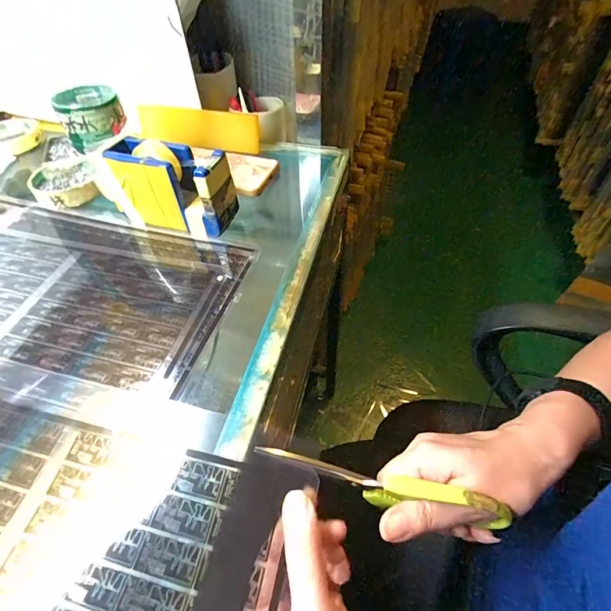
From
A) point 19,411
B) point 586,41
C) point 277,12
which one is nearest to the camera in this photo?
point 19,411

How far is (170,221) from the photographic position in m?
0.391

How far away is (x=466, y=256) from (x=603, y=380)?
4.582 feet

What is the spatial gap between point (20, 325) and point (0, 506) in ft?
0.521

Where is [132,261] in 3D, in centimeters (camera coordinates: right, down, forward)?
(-17.9, -4.5, 36.8)

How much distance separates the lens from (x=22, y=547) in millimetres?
212

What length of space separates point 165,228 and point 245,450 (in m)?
0.264

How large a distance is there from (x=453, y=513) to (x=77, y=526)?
228mm

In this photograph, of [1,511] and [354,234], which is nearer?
[1,511]

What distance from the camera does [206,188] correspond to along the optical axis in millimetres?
343

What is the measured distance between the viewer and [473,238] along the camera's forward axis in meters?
1.575

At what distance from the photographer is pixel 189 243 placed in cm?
38.5

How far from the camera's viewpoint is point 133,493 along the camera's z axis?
22.5 cm

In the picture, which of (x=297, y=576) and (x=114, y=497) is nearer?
(x=297, y=576)

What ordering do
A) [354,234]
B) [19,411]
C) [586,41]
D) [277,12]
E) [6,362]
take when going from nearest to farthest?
[19,411], [6,362], [277,12], [354,234], [586,41]

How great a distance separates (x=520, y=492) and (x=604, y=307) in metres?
1.004

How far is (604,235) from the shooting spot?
105.1 cm

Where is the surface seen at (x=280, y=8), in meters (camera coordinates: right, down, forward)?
(-0.034, -0.404, 0.485)

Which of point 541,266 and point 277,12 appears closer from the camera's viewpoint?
point 277,12

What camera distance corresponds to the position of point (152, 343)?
30.1 centimetres

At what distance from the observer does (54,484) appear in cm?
23.3

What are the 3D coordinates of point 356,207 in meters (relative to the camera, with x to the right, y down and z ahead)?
(0.148, -0.283, 1.031)

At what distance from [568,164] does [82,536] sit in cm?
171.8
